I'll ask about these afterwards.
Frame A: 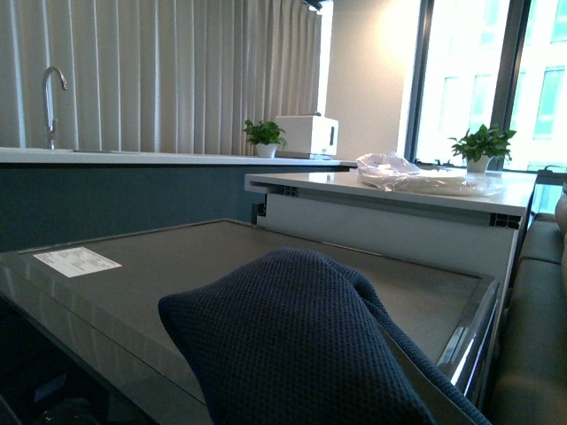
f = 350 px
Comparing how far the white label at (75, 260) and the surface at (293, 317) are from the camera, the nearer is the surface at (293, 317).
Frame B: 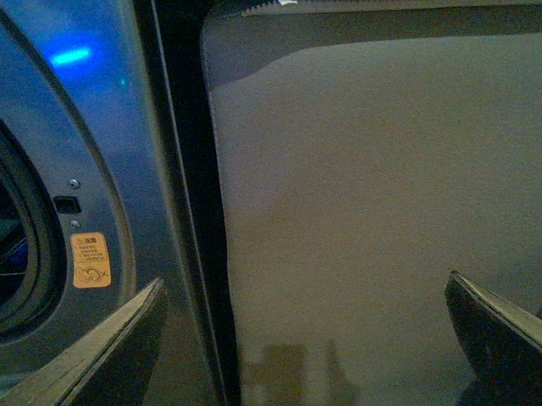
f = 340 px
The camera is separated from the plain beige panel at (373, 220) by 27.7 cm.
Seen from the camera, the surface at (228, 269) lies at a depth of 32.2 cm.
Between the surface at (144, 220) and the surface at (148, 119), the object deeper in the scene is the surface at (144, 220).
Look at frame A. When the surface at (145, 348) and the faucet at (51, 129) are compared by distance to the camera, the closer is the surface at (145, 348).
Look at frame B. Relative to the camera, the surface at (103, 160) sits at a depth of 23.9 cm.
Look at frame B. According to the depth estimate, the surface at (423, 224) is 27.7 cm from the camera.
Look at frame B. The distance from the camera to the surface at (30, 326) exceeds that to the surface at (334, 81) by 13.4 cm.
